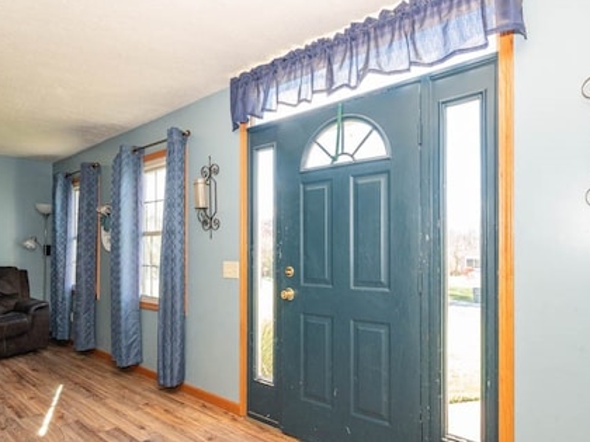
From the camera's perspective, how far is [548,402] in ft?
4.96

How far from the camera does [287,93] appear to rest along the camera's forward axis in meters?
2.58

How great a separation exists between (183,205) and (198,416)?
1.74 meters

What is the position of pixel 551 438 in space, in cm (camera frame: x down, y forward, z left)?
(92, 149, -108)

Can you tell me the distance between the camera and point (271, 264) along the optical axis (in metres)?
2.72

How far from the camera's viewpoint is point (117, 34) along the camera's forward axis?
243cm

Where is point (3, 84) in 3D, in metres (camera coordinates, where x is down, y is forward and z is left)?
(-1.05, 3.17, 2.28)

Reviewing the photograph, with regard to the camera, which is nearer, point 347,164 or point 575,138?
point 575,138

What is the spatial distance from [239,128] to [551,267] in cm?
223

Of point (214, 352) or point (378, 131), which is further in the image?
point (214, 352)

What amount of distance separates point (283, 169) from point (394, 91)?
0.88 m

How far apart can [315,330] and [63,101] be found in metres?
2.99

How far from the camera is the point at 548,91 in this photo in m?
1.63

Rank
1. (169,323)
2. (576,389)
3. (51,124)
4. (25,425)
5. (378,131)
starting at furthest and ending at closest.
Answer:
(51,124), (169,323), (25,425), (378,131), (576,389)

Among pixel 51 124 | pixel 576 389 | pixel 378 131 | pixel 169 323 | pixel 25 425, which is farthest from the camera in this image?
pixel 51 124

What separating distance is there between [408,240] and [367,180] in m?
0.43

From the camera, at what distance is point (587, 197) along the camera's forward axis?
1.51m

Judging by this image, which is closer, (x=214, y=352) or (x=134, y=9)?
(x=134, y=9)

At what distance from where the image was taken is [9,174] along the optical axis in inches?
214

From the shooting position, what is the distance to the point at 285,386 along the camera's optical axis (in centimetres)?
246

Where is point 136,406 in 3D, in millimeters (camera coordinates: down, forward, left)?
(1490, 2972, 1258)

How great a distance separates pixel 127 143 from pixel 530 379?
421 cm

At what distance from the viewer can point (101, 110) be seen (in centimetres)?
369
